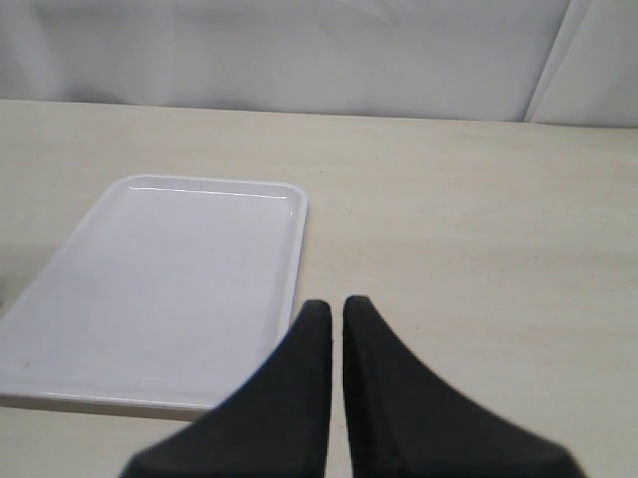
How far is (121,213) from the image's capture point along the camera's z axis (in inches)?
19.29

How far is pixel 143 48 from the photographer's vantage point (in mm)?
665

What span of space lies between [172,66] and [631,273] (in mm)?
597

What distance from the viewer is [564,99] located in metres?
0.664

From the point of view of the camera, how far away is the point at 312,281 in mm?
424

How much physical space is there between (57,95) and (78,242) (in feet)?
1.240

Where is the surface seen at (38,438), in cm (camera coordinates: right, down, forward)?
(-17.0, 13.4, 30.2)

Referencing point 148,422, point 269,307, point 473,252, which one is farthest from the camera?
point 473,252

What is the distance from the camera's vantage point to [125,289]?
0.406 meters

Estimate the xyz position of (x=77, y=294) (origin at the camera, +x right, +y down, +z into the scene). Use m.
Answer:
(-0.193, 0.060, 0.398)

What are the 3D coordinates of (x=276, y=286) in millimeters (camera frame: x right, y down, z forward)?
(-35, 57, 422)

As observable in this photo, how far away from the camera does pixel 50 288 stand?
0.401 meters

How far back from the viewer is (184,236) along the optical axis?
0.468 m

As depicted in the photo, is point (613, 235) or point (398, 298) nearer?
point (398, 298)

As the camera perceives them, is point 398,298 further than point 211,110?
No

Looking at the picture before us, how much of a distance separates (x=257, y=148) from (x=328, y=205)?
0.492 ft

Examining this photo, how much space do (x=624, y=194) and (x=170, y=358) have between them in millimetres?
524

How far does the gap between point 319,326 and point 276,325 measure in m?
0.296

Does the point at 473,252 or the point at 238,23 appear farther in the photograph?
the point at 238,23

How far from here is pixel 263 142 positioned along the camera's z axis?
0.636 metres

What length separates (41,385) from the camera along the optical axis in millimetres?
329

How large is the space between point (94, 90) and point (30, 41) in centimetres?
9.7

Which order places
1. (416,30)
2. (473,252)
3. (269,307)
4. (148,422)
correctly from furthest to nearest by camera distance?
(416,30) → (473,252) → (269,307) → (148,422)
